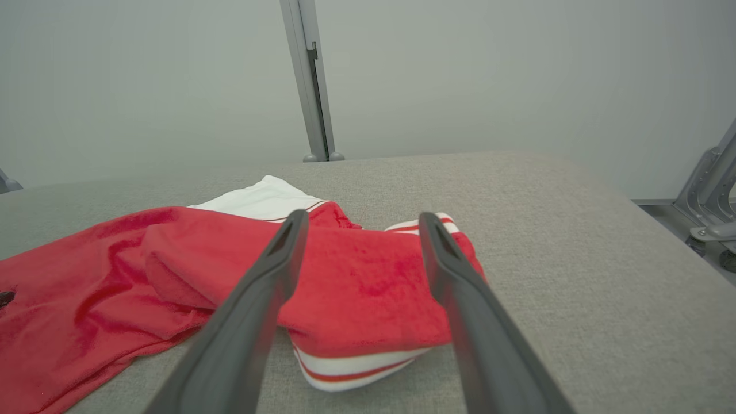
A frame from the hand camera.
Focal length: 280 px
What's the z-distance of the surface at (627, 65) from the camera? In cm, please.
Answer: 58.3 cm
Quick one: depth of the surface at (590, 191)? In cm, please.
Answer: 33.3 cm
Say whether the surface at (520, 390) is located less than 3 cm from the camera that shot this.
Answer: no
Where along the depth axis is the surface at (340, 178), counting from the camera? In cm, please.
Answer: 39.1 cm
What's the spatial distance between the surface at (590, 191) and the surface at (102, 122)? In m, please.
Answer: 1.036 m
